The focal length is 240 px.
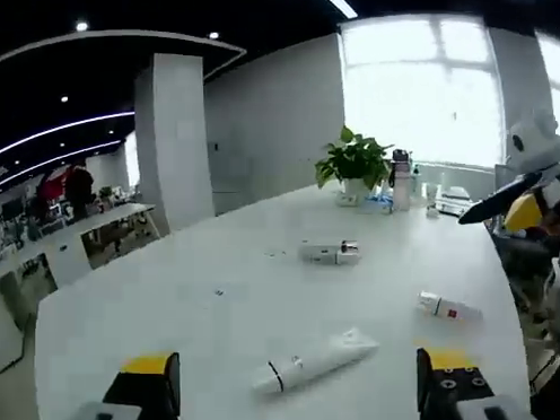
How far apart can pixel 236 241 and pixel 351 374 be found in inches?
23.81

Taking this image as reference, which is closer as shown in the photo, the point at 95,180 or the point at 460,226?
the point at 460,226

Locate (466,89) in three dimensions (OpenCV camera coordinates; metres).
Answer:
(1.767, -1.284, 1.582)

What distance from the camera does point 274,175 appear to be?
122.96 inches

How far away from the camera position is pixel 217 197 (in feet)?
12.69

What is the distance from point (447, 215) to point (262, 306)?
0.86 m

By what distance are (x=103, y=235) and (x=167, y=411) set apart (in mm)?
3323

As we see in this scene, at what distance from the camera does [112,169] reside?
16.545 feet

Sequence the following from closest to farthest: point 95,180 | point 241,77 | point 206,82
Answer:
point 241,77 → point 206,82 → point 95,180

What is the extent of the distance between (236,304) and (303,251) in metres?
0.22

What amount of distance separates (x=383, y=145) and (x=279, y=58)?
5.751 feet

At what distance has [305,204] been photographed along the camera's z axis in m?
1.20

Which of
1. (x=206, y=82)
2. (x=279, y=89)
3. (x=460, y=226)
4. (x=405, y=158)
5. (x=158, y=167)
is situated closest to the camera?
(x=460, y=226)

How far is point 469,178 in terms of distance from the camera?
1740 millimetres

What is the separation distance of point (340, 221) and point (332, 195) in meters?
0.50

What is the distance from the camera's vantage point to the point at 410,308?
34.5cm

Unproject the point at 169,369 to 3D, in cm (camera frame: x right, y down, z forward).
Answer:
(-4.9, 6.5, 7.7)

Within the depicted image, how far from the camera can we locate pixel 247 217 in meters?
1.08

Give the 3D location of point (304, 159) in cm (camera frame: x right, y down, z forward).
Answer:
(28.4, -60.7, 281.9)

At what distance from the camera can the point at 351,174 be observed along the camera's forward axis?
41.94 inches

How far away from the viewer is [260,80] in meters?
2.93

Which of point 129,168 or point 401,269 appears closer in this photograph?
point 401,269

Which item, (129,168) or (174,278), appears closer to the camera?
(174,278)
